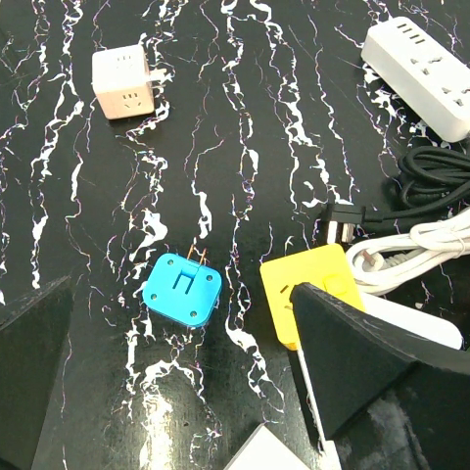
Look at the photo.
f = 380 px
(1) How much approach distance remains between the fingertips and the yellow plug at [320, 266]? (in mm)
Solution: 74
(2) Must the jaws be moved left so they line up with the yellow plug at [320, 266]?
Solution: no
